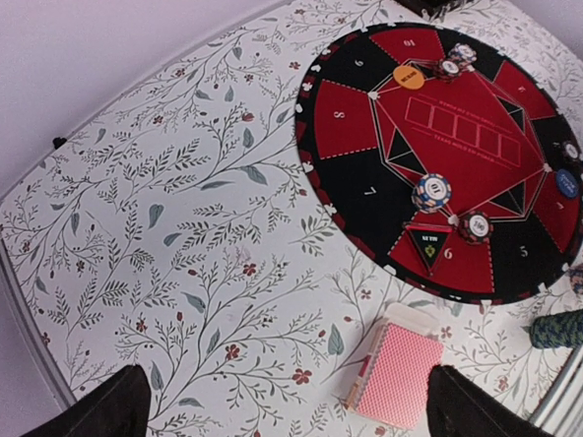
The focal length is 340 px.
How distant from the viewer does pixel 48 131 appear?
1.338 ft

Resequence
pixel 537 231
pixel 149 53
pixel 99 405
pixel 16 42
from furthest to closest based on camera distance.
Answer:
pixel 149 53 > pixel 537 231 > pixel 16 42 > pixel 99 405

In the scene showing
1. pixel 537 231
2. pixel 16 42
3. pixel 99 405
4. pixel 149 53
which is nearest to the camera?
pixel 99 405

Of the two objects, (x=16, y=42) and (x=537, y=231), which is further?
(x=537, y=231)

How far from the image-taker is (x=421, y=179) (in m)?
0.367

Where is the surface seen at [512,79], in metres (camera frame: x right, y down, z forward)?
(0.388, -0.243, 0.467)

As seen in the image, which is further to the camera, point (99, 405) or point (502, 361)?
point (502, 361)

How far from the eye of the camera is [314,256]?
36.1 cm

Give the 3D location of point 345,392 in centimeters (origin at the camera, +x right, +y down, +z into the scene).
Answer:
(5.5, 17.7, 31.0)

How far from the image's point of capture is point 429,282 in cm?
34.8

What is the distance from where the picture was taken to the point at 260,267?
357 mm

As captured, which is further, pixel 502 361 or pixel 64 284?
pixel 64 284

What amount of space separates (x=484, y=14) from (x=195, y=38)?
1.923ft

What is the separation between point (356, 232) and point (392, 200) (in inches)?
2.38

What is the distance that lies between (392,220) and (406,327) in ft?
0.395

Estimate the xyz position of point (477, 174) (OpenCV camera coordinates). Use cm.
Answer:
(24.6, -5.8, 39.6)

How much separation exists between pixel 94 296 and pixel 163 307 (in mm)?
93

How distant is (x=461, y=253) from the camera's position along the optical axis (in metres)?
0.359

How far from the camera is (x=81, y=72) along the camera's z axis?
384 millimetres

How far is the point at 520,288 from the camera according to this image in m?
0.342

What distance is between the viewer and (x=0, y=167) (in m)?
0.374

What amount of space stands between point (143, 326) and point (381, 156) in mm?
344

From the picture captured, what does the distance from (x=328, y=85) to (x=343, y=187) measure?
16.1 centimetres
